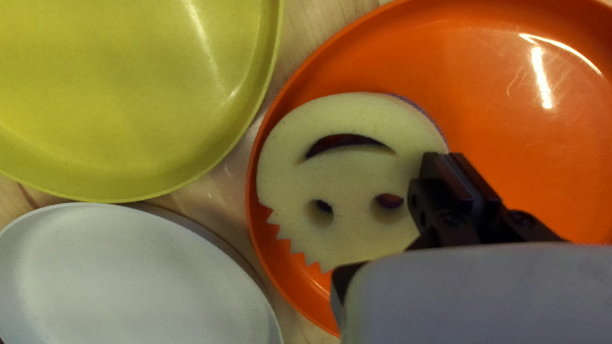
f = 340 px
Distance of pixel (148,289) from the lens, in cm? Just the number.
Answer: 28.6
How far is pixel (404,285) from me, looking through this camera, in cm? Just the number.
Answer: 7.1
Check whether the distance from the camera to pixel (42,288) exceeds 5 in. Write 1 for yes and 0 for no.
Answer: 1
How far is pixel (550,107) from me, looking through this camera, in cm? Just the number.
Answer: 19.3
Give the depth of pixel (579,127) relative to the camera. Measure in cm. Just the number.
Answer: 19.5
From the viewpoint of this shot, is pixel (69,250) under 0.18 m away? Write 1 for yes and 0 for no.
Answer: 0
